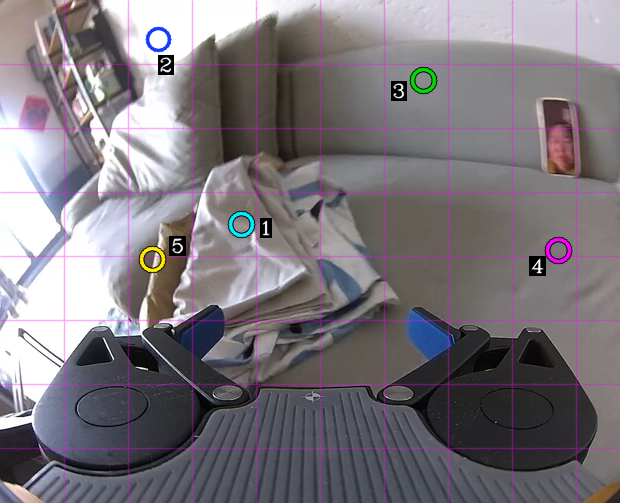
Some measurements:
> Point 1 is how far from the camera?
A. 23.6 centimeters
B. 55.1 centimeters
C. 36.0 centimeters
C
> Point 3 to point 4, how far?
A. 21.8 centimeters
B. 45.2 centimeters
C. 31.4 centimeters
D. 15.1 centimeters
B
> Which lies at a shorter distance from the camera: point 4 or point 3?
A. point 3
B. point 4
B
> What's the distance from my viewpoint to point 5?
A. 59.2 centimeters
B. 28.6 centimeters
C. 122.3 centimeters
A
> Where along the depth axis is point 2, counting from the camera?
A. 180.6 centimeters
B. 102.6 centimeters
B
